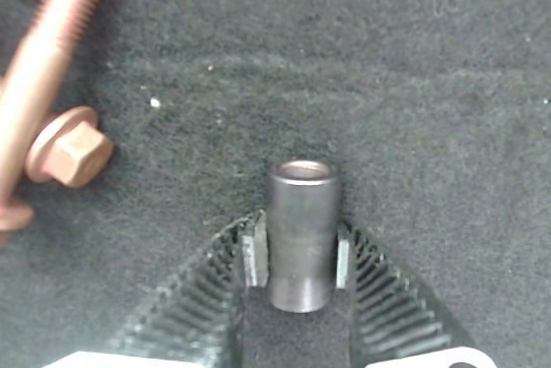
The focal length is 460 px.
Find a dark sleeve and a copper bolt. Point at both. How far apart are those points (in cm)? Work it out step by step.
Dark sleeve: pixel (302, 194), depth ~ 10.3 cm
Copper bolt: pixel (48, 52), depth ~ 9.5 cm
Difference across the image ~ 6.0 cm
Depth difference = 10.3 - 9.5 = 0.8 cm
Straight-line distance = sqrt(difference across the image**2 + depth difference**2) = sqrt(6.0**2 + 0.8**2) = 6.1 cm
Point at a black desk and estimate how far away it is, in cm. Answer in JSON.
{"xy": [478, 70], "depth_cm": 10.6}
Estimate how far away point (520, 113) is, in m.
0.108
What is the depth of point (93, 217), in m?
0.124
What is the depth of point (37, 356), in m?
0.140
